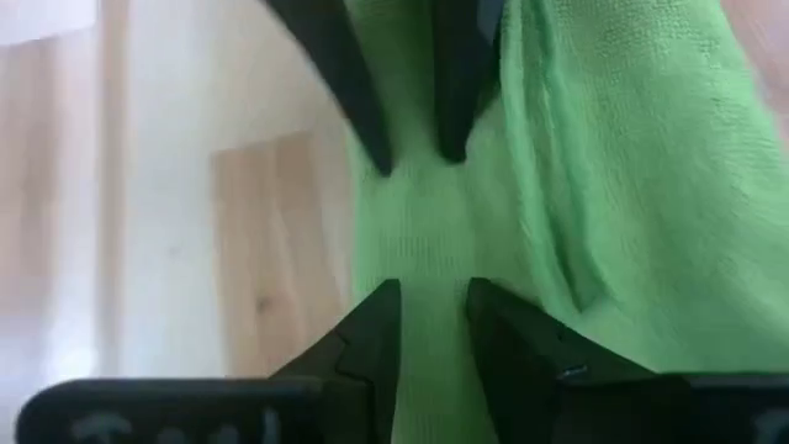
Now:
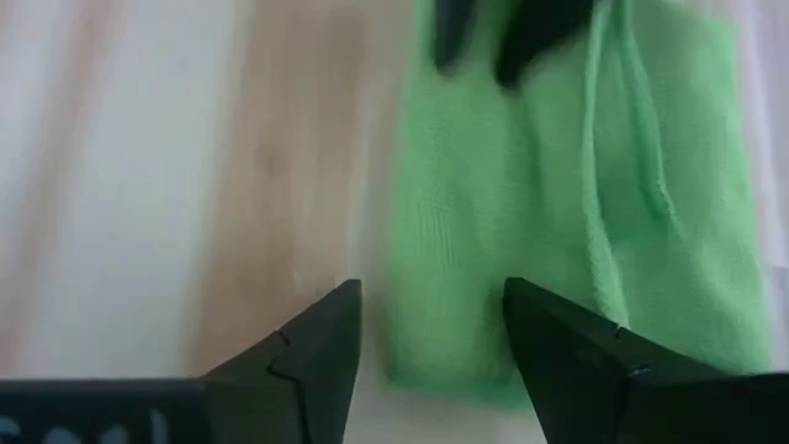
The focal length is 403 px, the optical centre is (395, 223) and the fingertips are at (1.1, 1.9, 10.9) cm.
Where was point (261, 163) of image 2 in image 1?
[256, 303]
